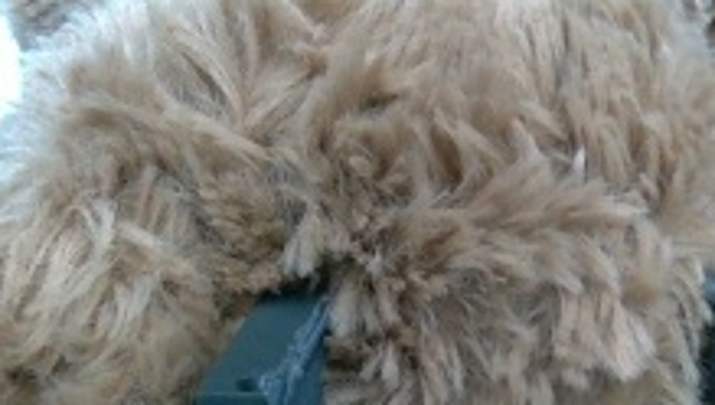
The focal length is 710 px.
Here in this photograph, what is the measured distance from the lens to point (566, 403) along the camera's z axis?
7.7 centimetres

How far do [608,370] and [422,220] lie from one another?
27 mm

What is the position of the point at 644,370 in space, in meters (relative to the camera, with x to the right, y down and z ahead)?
(0.033, 0.019, 0.077)

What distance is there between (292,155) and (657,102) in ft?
0.150

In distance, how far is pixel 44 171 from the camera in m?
0.093

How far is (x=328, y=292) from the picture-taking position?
8.5 centimetres

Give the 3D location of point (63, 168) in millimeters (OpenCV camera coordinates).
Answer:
(-35, -4, 93)

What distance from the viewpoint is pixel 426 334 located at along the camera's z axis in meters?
0.080

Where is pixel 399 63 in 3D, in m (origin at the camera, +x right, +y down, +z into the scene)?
(0.005, -0.017, 0.087)

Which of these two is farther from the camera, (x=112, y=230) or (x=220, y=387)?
(x=112, y=230)

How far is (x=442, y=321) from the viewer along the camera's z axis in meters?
0.080

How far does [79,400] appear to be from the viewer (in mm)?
83

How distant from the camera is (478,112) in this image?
0.084m

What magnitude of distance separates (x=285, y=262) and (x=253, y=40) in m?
0.028

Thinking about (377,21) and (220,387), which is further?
(377,21)

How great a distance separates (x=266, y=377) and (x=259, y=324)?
0.46 inches

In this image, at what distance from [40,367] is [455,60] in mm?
60

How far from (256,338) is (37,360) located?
0.027m

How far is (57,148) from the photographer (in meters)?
0.094

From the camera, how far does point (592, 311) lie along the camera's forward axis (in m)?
0.078
